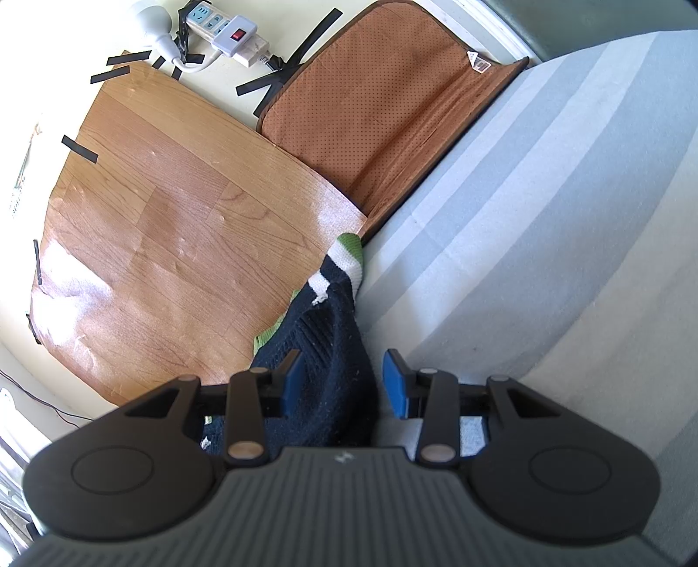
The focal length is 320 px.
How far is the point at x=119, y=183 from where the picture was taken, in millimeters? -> approx. 469 mm
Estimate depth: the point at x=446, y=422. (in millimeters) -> approx. 64 mm
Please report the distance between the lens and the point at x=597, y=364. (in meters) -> approx. 0.076 m
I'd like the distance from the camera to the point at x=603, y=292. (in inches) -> approx. 3.4 in
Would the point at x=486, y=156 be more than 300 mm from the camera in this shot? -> no
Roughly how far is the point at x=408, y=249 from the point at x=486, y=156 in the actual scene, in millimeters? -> approx. 105 mm
